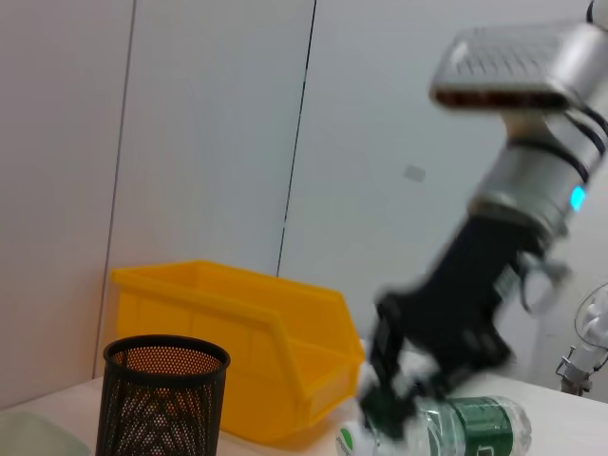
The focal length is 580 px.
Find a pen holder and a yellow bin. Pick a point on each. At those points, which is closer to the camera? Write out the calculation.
Pen holder: at (163, 393), depth ~ 34.8 cm
Yellow bin: at (238, 332), depth ~ 48.7 cm
Comparison: 34.8 < 48.7
Closer to the camera: pen holder
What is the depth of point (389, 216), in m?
0.889
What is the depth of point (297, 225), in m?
0.940
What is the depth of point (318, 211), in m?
0.927
